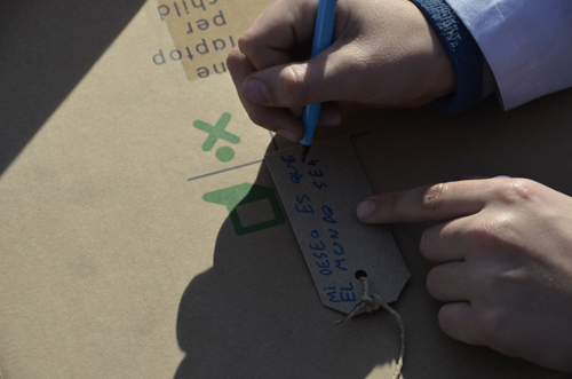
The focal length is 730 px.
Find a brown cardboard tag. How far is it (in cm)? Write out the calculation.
Position in the image: (336, 223)
Endpoints: (300, 148), (387, 301)
Span in pixels = √((387 − 300)² + (301 − 148)²) = 176 px
Actual span ≈ 9.0 cm
Depth = focal length × actual span ÷ span in pixels = 730 × 9.0 ÷ 176 = 37.3 cm
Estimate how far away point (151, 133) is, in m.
0.388
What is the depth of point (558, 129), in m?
0.404
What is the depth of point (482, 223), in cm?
35.1
